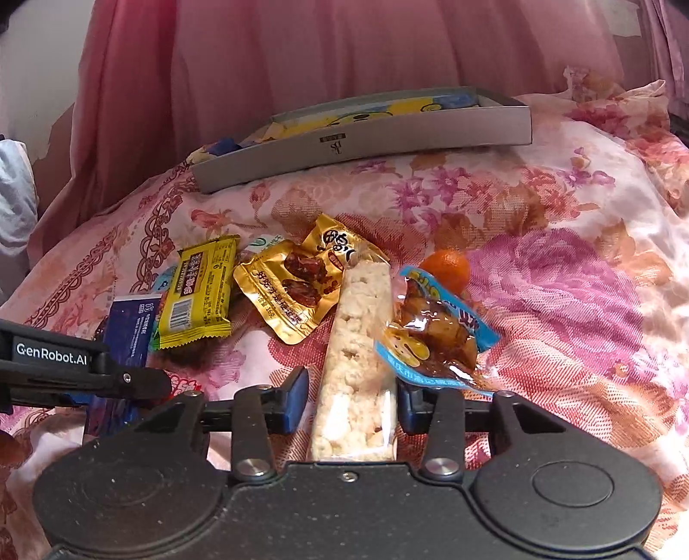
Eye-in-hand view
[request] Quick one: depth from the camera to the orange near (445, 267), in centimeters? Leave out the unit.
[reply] 19.5
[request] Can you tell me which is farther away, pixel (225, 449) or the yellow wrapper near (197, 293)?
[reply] yellow wrapper near (197, 293)
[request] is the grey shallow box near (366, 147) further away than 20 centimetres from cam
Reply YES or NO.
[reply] YES
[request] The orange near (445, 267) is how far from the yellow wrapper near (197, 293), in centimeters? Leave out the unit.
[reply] 16.5
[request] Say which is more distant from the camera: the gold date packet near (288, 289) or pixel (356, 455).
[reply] gold date packet near (288, 289)
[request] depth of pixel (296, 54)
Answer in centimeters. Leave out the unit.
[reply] 50.0
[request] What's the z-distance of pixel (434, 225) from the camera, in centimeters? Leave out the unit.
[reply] 23.5
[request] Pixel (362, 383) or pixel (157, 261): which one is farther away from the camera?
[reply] pixel (157, 261)
